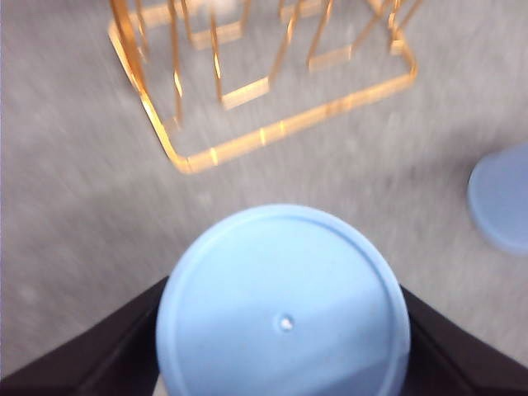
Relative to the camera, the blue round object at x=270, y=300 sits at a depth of 85 mm.
